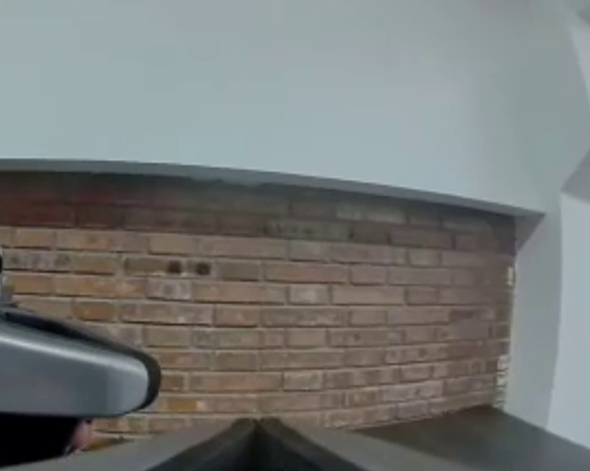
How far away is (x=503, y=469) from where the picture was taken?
24.36 inches

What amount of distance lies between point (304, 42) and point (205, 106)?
31.6 centimetres

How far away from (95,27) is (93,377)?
2.919 ft

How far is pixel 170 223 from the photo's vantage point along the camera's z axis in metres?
0.80

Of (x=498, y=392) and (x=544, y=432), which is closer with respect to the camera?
(x=544, y=432)

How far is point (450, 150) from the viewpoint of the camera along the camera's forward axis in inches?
35.00

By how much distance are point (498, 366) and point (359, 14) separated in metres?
1.22

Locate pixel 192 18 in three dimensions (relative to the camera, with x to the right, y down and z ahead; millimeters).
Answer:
(-240, -544, 728)

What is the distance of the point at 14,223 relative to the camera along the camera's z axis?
0.68 metres

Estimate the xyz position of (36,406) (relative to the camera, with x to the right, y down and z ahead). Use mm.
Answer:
(-101, 67, 97)

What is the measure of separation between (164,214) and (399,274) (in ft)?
2.23

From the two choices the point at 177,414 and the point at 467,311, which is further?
the point at 467,311

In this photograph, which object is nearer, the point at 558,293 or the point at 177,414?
the point at 177,414

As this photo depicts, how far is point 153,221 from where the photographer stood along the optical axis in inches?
31.03

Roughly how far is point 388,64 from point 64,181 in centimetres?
91.4

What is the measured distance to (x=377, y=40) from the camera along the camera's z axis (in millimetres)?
864

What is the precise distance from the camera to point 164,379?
0.75 metres

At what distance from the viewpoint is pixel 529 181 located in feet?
3.21

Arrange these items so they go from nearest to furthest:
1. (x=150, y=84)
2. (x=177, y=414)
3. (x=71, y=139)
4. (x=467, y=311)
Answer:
(x=71, y=139), (x=150, y=84), (x=177, y=414), (x=467, y=311)

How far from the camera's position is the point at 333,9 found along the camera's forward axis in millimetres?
838

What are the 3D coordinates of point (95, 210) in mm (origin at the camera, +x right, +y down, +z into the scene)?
(-500, -71, 750)

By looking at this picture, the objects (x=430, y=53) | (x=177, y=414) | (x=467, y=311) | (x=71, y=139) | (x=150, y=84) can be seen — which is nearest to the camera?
(x=71, y=139)

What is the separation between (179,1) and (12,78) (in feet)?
1.49
